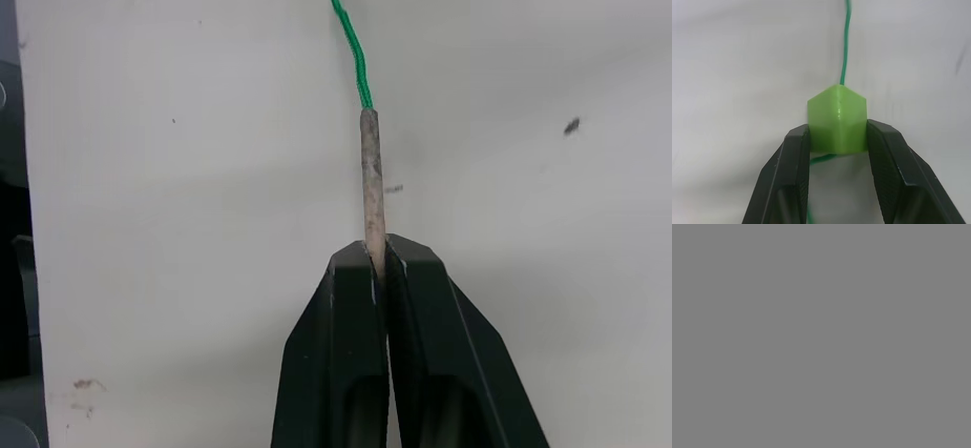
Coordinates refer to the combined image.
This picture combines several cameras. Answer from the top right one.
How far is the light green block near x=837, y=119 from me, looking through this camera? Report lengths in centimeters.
8.4 centimeters.
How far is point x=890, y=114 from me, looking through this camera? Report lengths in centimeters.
11.0 centimeters.
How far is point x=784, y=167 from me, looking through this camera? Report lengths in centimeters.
6.3 centimeters.
